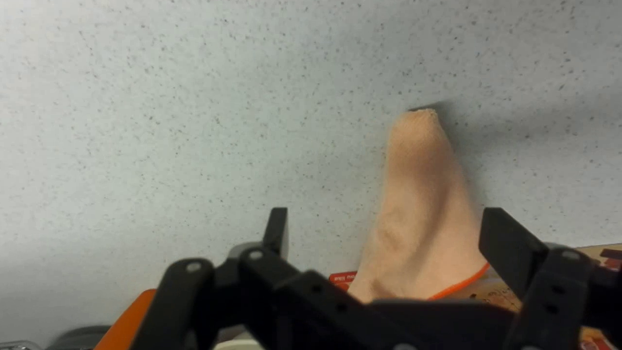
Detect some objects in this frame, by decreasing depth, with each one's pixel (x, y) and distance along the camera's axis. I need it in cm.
orange plastic object: [120, 336], 31.6 cm
orange cloth: [422, 243], 26.2 cm

